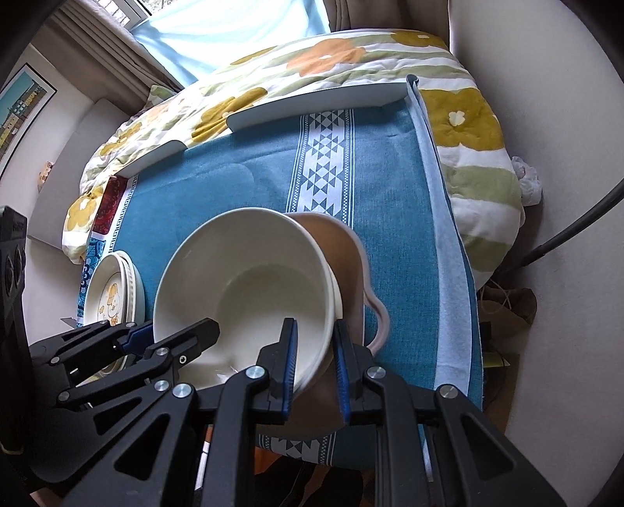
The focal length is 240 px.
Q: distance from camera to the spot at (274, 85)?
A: 25.7 inches
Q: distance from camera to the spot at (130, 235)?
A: 13.7 inches
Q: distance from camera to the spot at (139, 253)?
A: 12.5 inches
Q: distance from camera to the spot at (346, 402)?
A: 2.7 inches
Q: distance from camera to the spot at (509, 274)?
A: 16.8 inches
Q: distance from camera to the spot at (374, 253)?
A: 8.0 inches
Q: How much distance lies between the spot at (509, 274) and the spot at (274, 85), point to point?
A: 35.8 inches
